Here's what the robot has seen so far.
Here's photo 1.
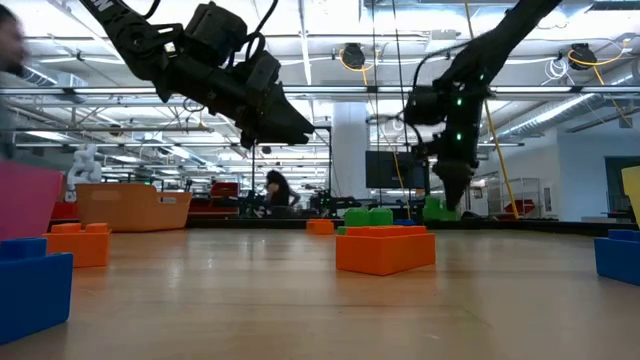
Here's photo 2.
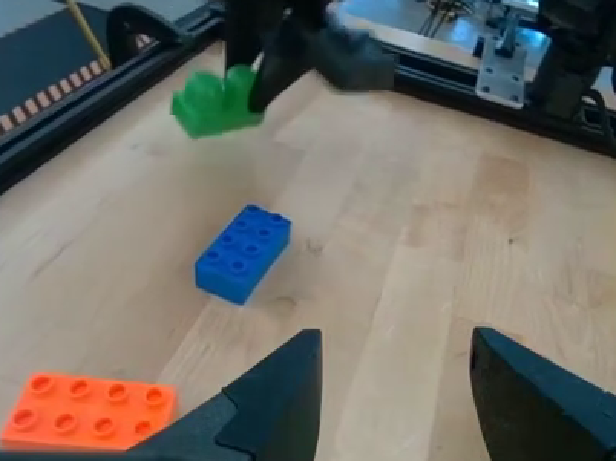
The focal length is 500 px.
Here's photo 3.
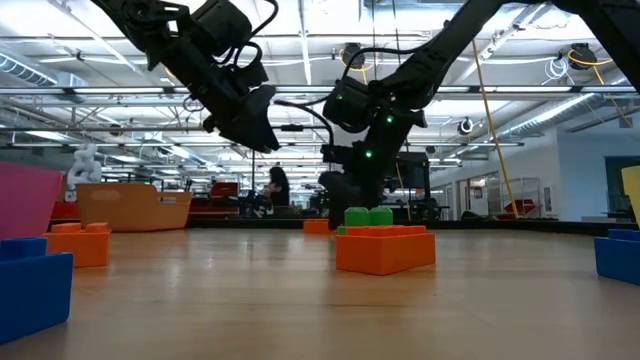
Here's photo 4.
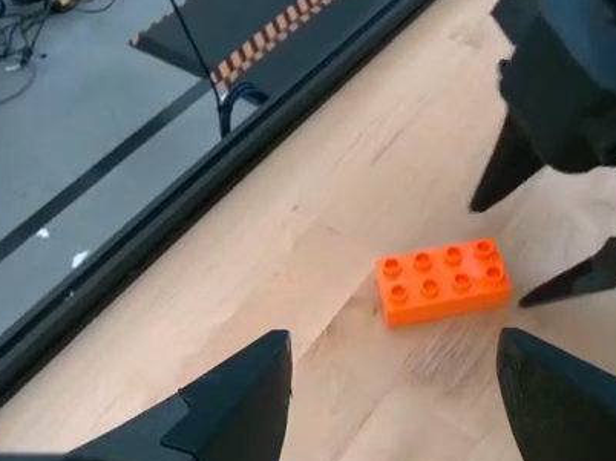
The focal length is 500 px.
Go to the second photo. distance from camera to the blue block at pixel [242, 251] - 29.2 centimeters.
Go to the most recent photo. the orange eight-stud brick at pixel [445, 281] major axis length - 6.3 centimeters.
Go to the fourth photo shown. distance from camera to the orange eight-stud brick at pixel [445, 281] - 25.1 centimeters.
